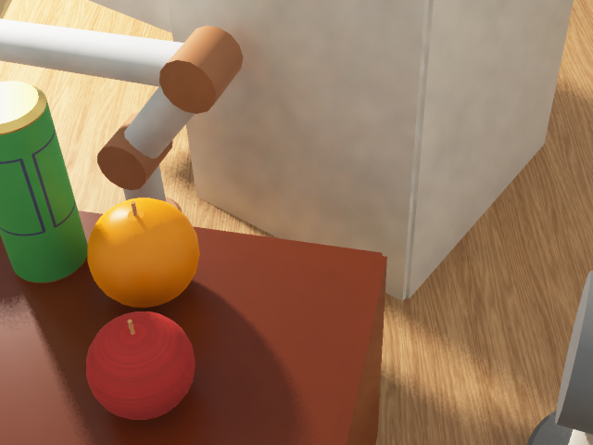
What's the 3D distance the surface at (132, 158) to the can at (24, 179)?
A: 61 cm
B: 14 cm
C: 29 cm
C
How far away does the can at (24, 179) sit from the point where this was shot?
A: 97 cm
B: 52 cm
C: 181 cm
B
What's the camera's distance to the surface at (174, 171)?
A: 28 cm
B: 14 cm
C: 53 cm
D: 101 cm
D
Could you check which is nearer to the camera, the surface at (53, 429) or the surface at (481, 192)?
A: the surface at (481, 192)
B: the surface at (53, 429)
B
Could you estimate how far the surface at (112, 332) is from the camera?
A: 48 cm
B: 99 cm
C: 206 cm
D: 23 cm
A
How far is the surface at (132, 158) from where the picture was taken?
A: 39 cm
B: 354 cm
C: 169 cm
D: 81 cm
D
Guess how far the surface at (346, 49) is from the lens.
A: 70 cm
B: 38 cm
A
how far away is the surface at (53, 429) from the surface at (481, 192)
A: 28 cm
B: 107 cm
C: 55 cm
D: 211 cm
C
